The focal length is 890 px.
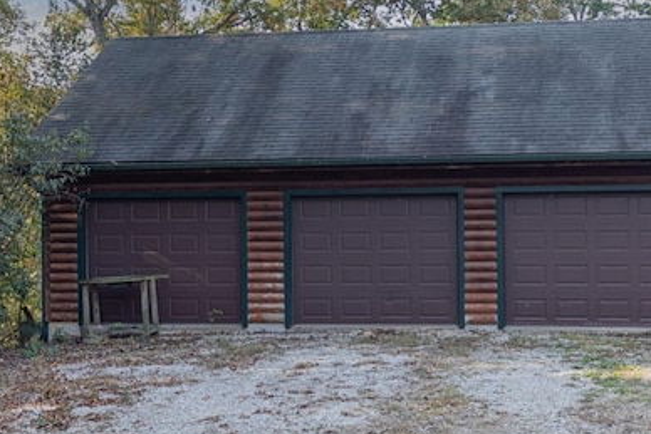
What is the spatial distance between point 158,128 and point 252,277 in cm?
247

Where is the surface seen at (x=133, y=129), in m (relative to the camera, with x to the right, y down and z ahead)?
(-2.62, -1.20, 12.43)

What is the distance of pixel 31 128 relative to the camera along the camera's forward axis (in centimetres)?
1180

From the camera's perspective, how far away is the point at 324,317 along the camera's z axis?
11739 millimetres

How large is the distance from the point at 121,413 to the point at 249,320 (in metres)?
4.48

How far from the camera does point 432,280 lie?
37.4 ft

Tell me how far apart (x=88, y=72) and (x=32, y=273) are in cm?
319

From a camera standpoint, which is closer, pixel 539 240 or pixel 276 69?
pixel 539 240

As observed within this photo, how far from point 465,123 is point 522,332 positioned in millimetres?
2770

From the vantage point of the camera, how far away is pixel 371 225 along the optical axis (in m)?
11.6

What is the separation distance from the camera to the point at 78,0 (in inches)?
914

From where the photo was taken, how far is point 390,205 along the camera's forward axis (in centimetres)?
1154

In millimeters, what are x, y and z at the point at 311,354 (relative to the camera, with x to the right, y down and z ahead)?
(-150, 1520, 9978)

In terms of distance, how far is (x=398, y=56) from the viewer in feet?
43.9

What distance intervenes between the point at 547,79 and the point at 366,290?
386cm

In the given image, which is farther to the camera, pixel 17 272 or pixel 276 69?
pixel 276 69

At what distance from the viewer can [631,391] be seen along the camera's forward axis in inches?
293

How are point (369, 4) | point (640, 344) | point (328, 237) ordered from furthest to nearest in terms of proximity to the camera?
point (369, 4) → point (328, 237) → point (640, 344)

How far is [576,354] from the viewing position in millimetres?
9404

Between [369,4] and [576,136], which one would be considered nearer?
[576,136]

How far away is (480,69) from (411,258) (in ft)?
10.3

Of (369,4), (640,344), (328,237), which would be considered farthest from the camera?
(369,4)

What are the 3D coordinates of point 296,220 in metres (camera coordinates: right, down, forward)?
(-0.38, 0.04, 11.77)
